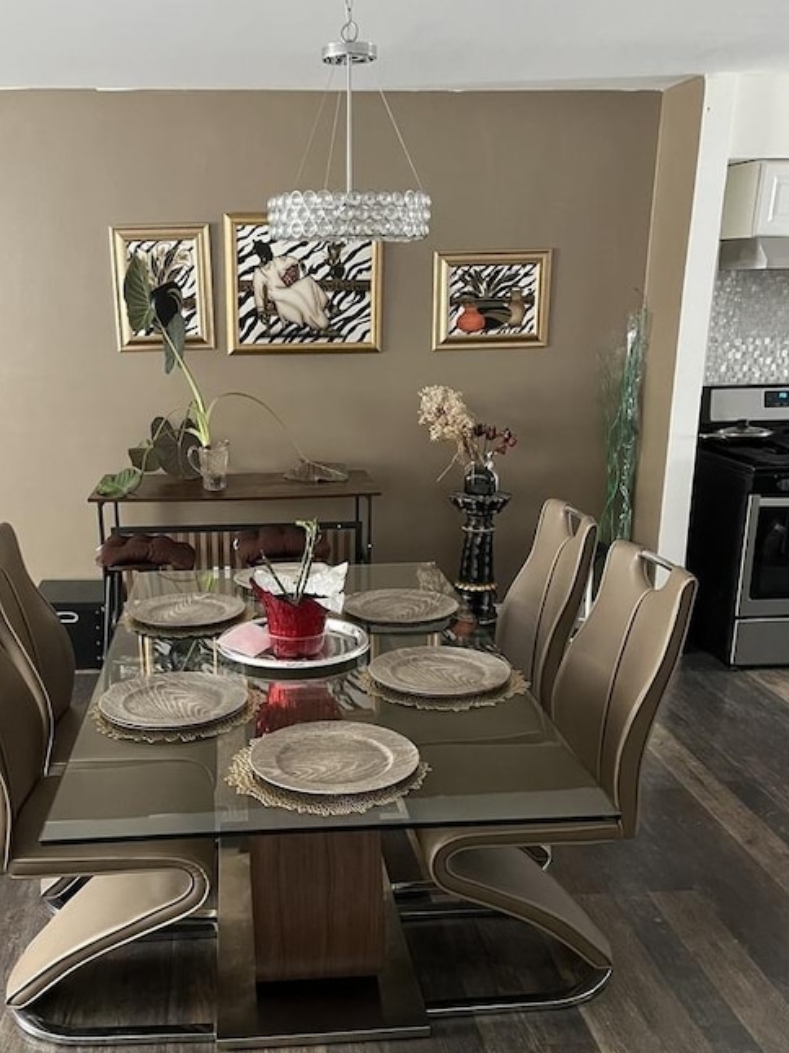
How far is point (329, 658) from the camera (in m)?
2.531
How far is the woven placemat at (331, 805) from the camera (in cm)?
179.6
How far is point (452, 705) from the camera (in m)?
2.248
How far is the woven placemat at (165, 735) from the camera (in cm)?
209.2
